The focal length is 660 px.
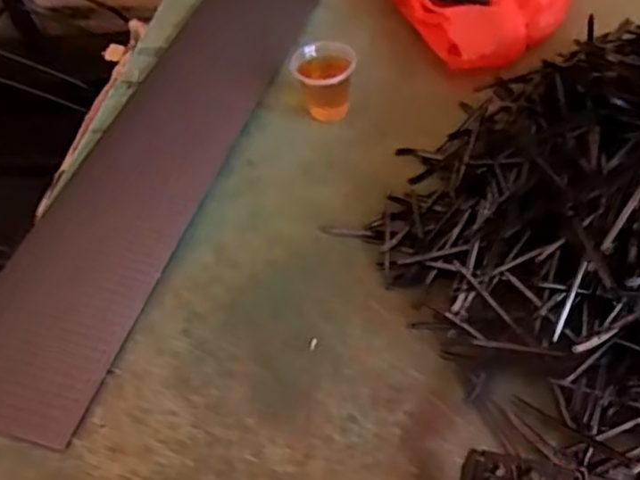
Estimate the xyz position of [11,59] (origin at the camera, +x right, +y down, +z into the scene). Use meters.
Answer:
(-0.552, -0.323, 1.211)

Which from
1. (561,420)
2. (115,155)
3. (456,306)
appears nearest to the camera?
(561,420)

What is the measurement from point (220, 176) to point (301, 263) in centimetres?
13.3

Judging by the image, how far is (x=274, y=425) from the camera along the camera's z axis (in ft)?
1.631

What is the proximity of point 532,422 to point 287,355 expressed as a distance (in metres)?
0.193

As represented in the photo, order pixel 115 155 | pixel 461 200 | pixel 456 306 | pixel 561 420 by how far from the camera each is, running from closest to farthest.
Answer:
pixel 561 420, pixel 456 306, pixel 461 200, pixel 115 155

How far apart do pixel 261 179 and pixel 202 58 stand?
19.5 cm

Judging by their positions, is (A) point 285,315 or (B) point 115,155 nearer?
(A) point 285,315

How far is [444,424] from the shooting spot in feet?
1.570

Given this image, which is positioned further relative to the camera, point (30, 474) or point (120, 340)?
point (120, 340)

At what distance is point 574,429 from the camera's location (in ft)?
1.495

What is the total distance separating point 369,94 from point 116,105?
27.7 centimetres

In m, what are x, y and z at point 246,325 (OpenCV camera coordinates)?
(-0.061, 0.071, 0.557)

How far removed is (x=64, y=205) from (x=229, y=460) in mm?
302

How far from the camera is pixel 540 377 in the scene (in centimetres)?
47.7

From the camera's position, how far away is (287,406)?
19.86 inches

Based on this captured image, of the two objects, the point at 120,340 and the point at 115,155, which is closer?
the point at 120,340

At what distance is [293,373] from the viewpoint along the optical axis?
52.2cm

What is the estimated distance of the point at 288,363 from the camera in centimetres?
52.8

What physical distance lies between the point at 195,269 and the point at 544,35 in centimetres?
45.0

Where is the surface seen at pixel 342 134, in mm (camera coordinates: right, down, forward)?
(23, -109, 682)

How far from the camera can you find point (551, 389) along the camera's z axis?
18.51 inches

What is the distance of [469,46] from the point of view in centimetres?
67.0
